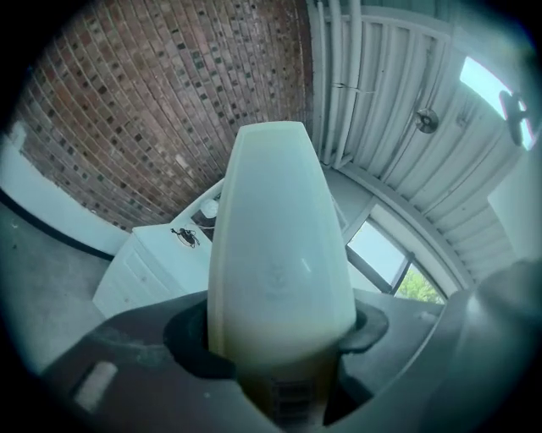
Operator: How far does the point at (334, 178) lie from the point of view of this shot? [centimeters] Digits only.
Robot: 169.8
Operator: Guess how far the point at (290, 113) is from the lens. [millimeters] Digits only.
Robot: 1035
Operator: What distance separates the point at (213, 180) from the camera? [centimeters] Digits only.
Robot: 102.2
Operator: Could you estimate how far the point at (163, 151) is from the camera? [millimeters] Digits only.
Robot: 610
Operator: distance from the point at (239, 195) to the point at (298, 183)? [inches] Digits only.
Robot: 1.7
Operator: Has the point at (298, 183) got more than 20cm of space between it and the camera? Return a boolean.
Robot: False
